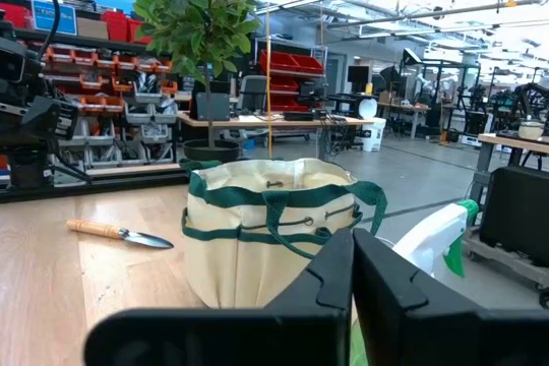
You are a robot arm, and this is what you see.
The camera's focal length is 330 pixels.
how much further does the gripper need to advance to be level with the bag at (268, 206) Something like 184 mm.
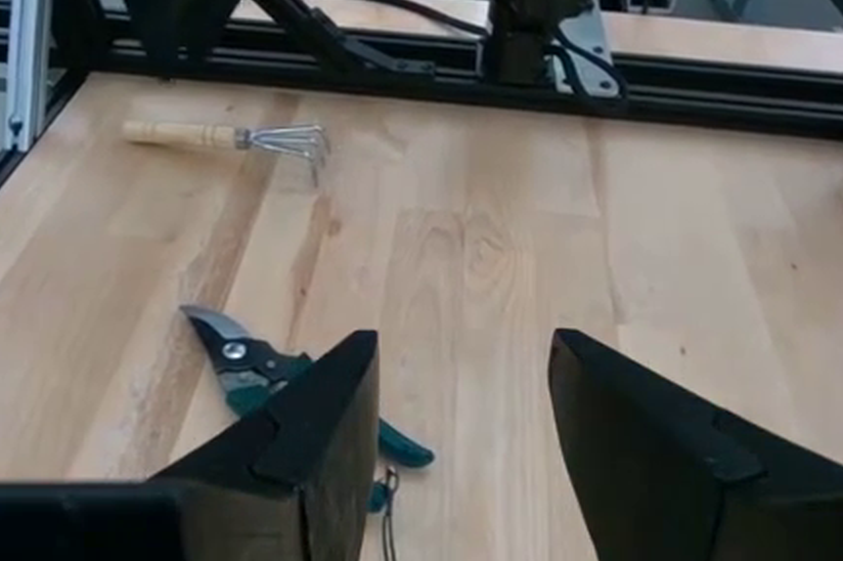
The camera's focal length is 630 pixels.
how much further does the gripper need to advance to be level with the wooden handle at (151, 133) Something like 378 mm.
